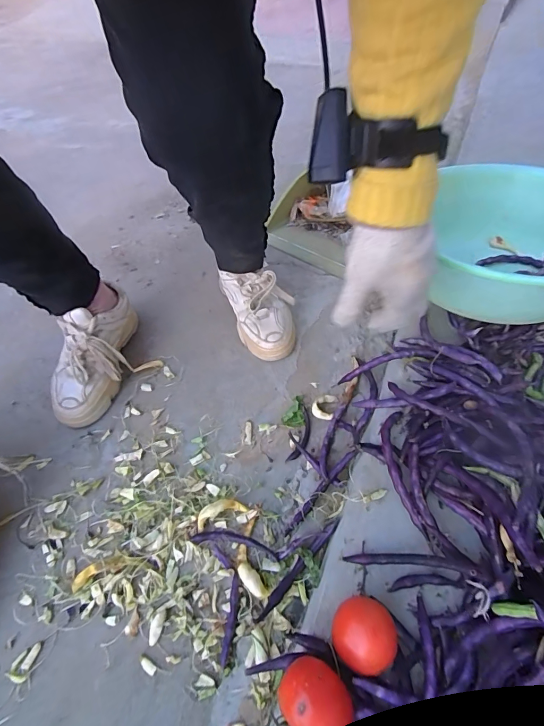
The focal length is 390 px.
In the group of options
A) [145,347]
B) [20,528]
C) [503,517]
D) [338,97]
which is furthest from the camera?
[145,347]

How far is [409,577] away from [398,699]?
0.095m

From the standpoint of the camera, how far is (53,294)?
0.510 metres

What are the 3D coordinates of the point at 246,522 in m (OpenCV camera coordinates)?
(-0.030, 0.192, 0.474)

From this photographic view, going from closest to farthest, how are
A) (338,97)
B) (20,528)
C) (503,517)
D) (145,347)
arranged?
(338,97), (503,517), (20,528), (145,347)

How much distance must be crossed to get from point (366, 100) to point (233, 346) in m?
0.412

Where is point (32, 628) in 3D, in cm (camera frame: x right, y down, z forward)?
(-25.3, 28.1, 41.7)

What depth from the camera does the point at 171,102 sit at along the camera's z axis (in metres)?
0.311

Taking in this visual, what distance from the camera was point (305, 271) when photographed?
0.761 m

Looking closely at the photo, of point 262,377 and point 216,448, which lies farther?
point 262,377

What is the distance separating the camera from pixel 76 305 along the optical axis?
1.772 ft

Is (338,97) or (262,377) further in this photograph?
(262,377)

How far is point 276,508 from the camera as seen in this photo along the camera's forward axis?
490 mm

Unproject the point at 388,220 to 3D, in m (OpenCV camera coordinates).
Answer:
(0.100, -0.123, 0.340)

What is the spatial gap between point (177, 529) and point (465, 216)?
26.96 inches

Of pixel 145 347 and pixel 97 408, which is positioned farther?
pixel 145 347

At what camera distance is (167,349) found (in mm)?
649

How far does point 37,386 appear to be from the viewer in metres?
0.616

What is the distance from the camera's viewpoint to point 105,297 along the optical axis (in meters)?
0.585

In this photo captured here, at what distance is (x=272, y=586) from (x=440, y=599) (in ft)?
0.560

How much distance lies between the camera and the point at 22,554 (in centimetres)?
46.1

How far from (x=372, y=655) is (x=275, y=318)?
439mm

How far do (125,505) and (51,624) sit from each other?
13.4 centimetres
